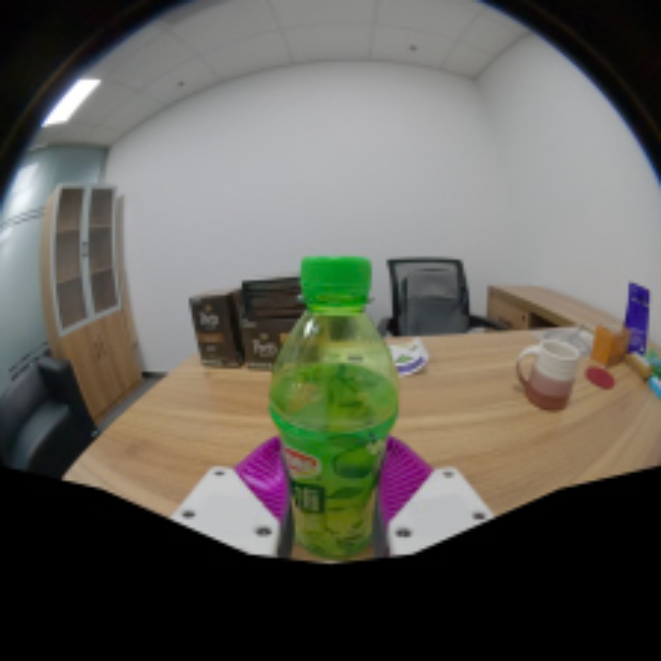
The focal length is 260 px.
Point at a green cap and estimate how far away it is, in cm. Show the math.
Position in the image: (334, 284)
Edge pixels: (302, 284), (370, 284)
Size in pixels = 370 − 302 = 68 px
Physical size ≈ 2.4 cm
Distance from the camera = focal length × physical size / size in pixels = 260 × 2.4 / 68 = 9.2 cm
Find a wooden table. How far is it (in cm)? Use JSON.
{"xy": [178, 444], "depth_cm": 26.1}
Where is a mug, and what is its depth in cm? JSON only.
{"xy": [550, 367], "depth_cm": 24.2}
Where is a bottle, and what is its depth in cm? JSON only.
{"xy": [331, 414], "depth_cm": 8.2}
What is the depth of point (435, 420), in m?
0.288
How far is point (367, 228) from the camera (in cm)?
151.2
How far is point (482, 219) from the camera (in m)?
1.404
